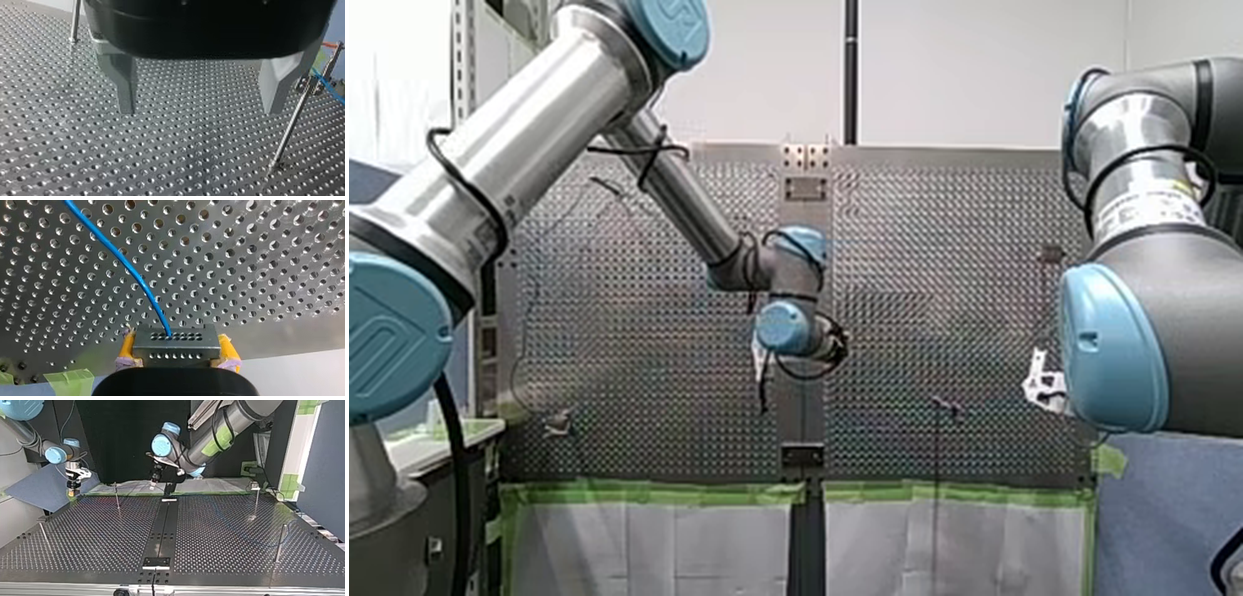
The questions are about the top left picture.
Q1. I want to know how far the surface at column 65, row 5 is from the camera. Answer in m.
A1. about 1.260 m

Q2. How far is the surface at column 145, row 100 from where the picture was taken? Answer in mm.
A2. about 539 mm

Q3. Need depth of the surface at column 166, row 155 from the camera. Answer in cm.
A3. about 43.8 cm

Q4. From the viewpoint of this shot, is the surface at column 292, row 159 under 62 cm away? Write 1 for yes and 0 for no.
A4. 1

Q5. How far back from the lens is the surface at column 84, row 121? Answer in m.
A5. about 0.455 m

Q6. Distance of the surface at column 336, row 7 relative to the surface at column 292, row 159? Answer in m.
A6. about 0.841 m

